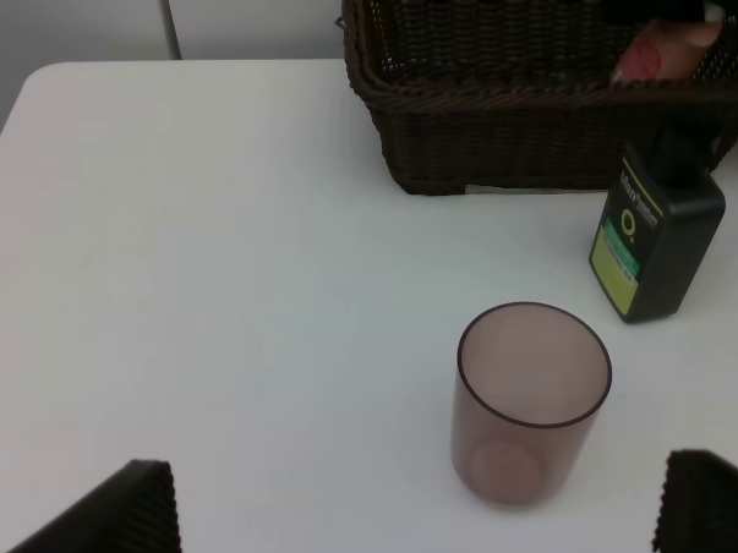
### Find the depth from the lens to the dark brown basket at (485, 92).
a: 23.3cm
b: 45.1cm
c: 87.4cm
b

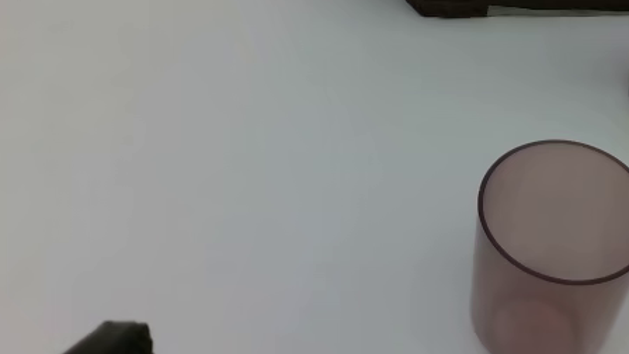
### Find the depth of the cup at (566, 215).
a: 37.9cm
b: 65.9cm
a

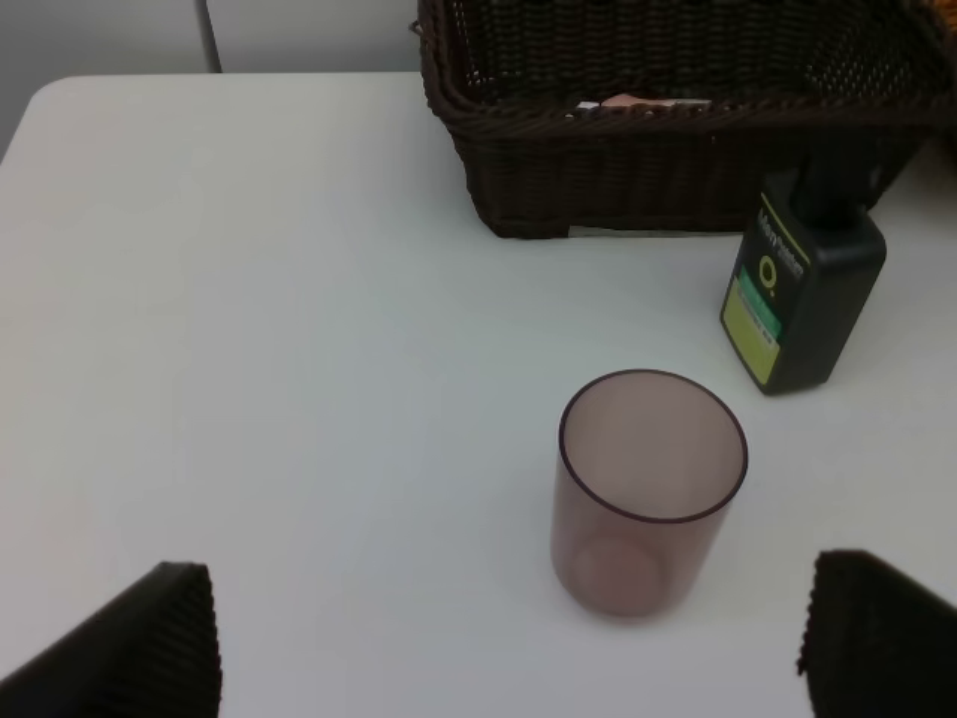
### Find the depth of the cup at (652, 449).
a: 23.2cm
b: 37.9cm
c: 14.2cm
b

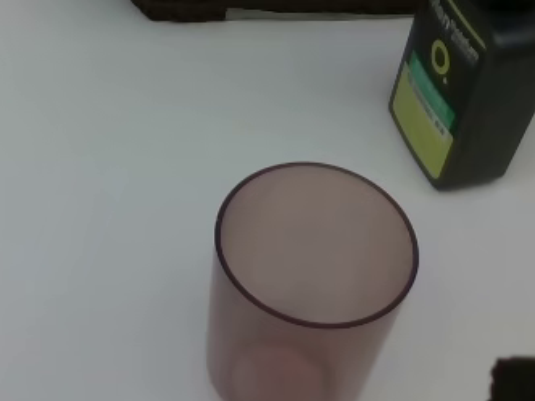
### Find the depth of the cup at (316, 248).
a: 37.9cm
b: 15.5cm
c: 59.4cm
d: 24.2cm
a

